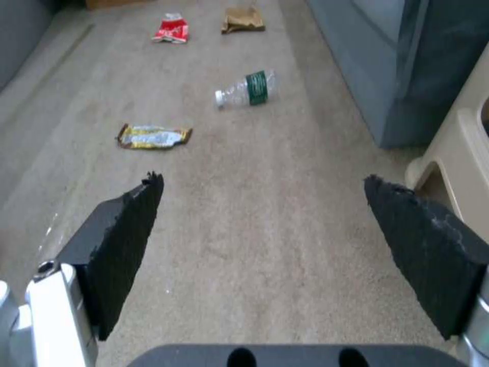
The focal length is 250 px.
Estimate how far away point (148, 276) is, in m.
0.452
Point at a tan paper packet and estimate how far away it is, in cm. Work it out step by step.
Position in the image: (238, 18)
Opposite edges: (224, 20), (262, 17)
Size in the image = sqrt((262 - 224)^2 + (20 - 17)^2) = 38 px
Real size: about 15.6 cm
Distance = focal length * real size / size in the image = 250 * 15.6 / 38 = 102.6 cm
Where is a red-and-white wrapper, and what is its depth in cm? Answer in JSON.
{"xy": [173, 28], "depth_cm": 105.8}
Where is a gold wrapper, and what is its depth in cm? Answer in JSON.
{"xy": [146, 136], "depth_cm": 68.4}
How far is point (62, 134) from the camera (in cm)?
73.8
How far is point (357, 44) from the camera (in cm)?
61.1
